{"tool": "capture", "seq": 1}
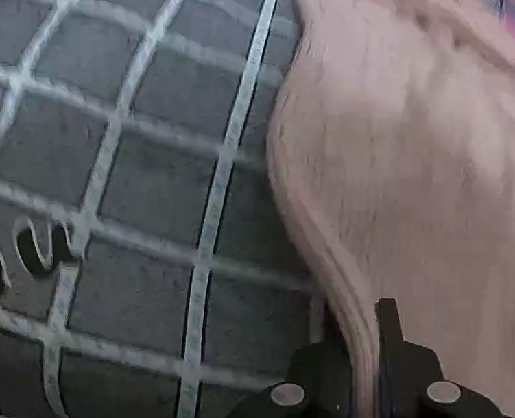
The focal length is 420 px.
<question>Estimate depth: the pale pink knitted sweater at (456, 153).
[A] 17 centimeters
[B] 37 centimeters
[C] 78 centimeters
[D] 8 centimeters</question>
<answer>A</answer>
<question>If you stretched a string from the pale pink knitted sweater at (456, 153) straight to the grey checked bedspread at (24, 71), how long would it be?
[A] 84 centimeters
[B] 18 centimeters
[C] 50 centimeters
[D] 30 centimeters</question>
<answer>B</answer>
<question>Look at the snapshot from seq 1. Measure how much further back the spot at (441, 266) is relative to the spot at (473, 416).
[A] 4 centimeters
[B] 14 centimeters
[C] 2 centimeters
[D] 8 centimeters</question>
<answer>D</answer>
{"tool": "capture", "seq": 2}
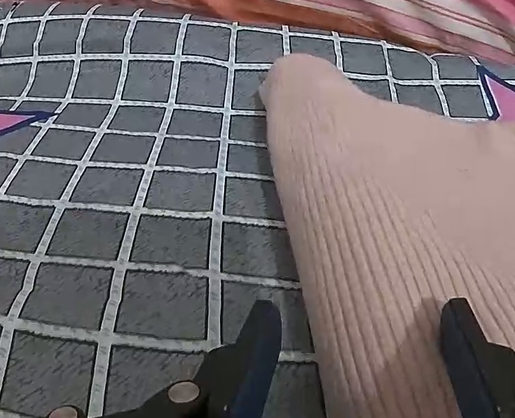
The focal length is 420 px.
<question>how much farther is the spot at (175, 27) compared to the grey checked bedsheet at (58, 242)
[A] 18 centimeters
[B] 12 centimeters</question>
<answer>B</answer>
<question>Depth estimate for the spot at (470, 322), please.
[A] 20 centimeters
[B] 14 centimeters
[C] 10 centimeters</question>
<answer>C</answer>
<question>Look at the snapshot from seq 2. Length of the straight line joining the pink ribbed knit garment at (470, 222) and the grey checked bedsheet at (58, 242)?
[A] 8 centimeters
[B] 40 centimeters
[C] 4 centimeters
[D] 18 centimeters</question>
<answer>D</answer>
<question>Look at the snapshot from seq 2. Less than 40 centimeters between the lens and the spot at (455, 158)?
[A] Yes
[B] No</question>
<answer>A</answer>
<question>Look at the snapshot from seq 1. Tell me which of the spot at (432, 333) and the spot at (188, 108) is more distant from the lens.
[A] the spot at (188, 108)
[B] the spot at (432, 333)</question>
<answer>A</answer>
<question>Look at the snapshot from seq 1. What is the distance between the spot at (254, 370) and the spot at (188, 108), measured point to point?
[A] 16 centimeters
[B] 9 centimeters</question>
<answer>B</answer>
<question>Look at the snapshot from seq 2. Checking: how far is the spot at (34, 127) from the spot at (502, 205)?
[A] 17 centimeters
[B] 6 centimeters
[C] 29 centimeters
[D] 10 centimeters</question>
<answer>C</answer>
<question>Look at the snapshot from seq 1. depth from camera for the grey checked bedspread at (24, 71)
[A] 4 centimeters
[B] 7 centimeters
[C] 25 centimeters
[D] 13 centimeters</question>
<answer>D</answer>
